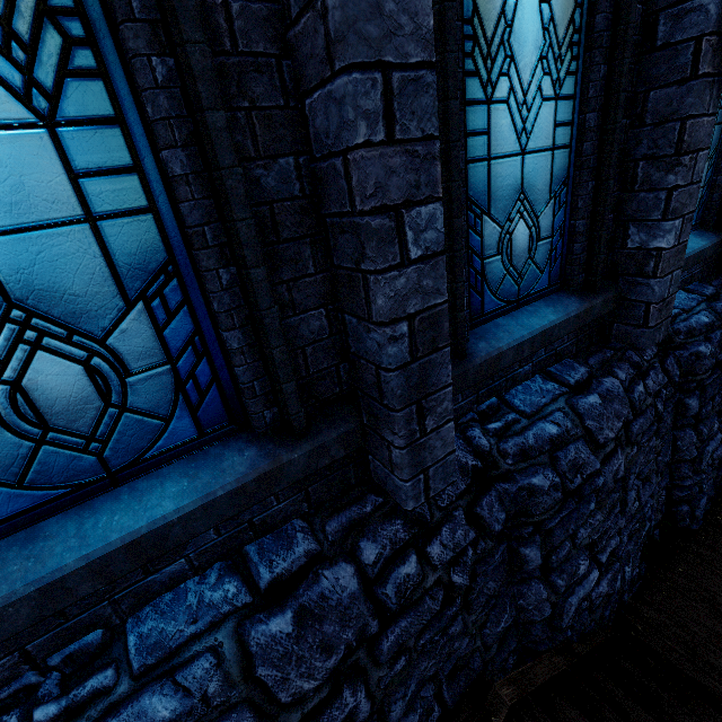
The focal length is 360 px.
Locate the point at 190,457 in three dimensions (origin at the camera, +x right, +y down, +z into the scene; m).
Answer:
(-0.88, 0.50, 1.87)

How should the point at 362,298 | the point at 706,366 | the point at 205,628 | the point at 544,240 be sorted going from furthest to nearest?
the point at 706,366 > the point at 544,240 > the point at 205,628 > the point at 362,298

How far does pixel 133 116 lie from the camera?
1.38 m

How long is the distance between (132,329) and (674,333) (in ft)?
17.2

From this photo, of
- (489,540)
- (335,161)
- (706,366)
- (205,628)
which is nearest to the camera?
(335,161)

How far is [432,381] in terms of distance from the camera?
1.97 meters

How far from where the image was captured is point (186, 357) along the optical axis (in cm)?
173

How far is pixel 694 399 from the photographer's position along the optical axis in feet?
13.7

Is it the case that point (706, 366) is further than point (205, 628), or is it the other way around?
point (706, 366)

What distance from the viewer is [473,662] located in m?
2.84

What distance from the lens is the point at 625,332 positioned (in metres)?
3.61

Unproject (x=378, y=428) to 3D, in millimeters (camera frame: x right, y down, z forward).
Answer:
(102, 393, 2113)

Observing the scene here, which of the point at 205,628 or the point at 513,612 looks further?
the point at 513,612

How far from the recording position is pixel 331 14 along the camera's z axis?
124cm

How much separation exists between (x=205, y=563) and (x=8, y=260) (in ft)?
5.63

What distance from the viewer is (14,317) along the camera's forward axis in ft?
4.45

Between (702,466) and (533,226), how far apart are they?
4192 mm

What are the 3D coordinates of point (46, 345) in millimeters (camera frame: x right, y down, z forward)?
(-1248, -60, 1434)

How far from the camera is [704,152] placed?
9.69 feet

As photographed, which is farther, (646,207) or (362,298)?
(646,207)

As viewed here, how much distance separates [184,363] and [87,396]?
0.40m

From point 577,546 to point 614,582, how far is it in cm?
120

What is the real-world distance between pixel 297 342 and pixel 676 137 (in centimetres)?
336
